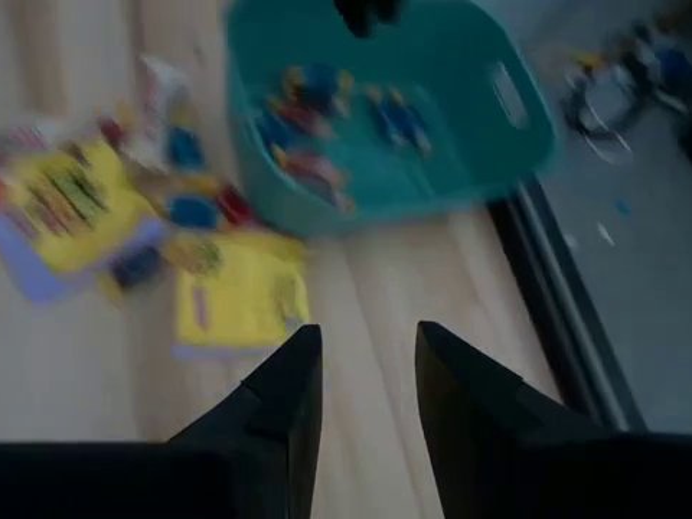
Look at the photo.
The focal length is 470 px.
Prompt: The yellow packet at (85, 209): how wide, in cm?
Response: My estimate is 5.8 centimeters.

